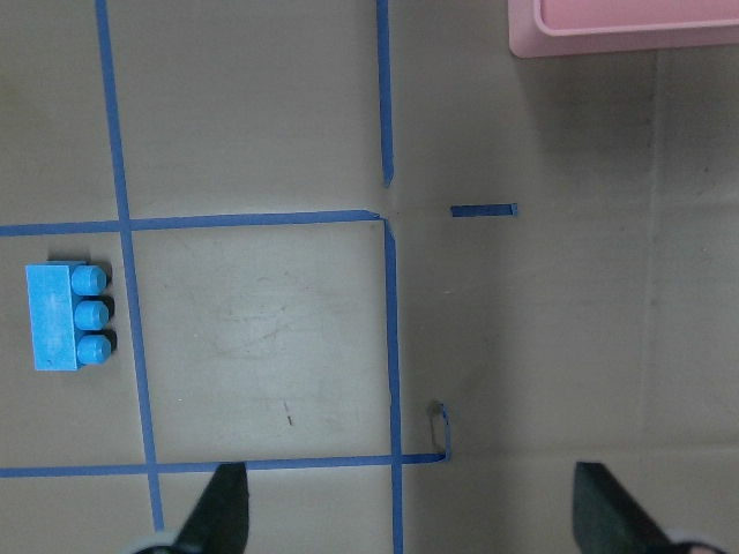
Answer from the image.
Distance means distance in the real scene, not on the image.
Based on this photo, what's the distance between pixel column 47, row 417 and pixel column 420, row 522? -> 15 in
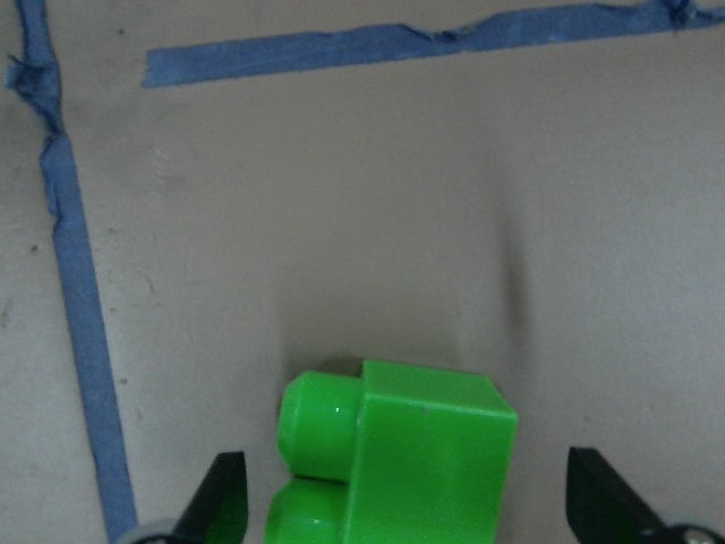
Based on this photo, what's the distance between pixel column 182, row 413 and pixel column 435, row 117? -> 5 in
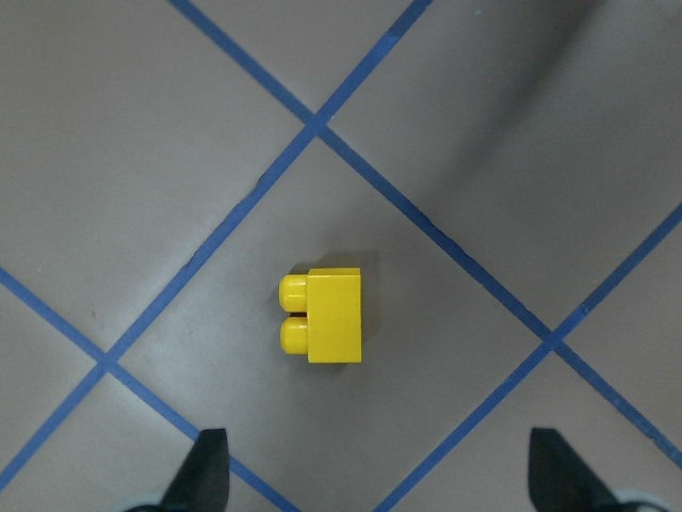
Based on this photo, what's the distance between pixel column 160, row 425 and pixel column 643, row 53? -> 18 in
